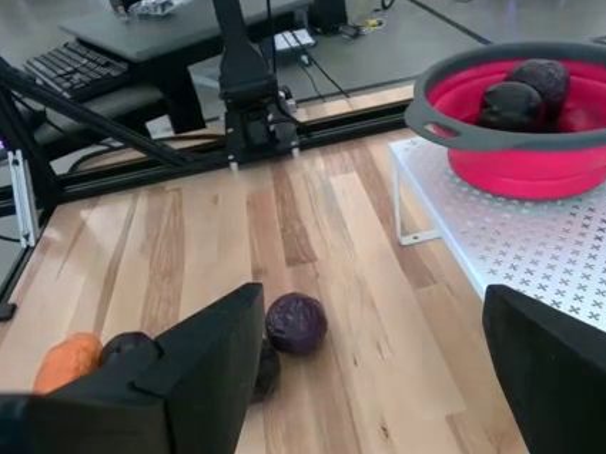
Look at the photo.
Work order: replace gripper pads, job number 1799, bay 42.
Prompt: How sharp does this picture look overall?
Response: Slightly soft, but clear enough.

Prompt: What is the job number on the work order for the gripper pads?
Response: The job number is 1799.

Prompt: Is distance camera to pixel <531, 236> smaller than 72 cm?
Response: yes

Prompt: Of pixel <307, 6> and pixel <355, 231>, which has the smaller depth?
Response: pixel <355, 231>

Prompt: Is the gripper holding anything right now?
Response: No, its dark fingers are apart and nothing appears to be held between them.

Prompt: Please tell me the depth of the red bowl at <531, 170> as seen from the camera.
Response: 33.8 cm

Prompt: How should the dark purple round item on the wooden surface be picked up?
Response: Close the gripper gently around its sides, since it is round and could roll away.

